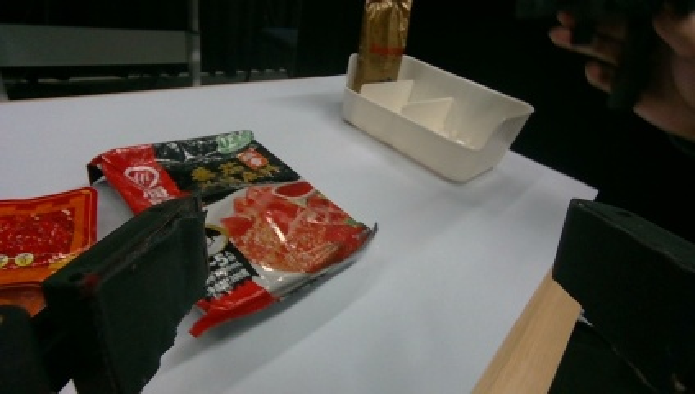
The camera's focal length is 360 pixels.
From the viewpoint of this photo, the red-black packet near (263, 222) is twenty-five centimetres away.
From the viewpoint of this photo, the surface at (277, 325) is twenty-three centimetres away.
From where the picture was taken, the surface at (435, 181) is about forty-three centimetres away.
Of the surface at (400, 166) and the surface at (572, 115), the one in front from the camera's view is the surface at (400, 166).
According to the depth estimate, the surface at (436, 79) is fifty-four centimetres from the camera.
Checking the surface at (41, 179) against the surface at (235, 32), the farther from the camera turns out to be the surface at (235, 32).
